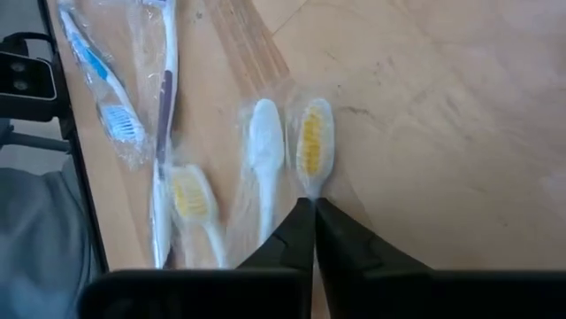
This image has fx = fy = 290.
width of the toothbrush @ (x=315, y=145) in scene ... 1.3 centimeters.
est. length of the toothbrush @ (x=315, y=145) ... 3.5 centimeters.
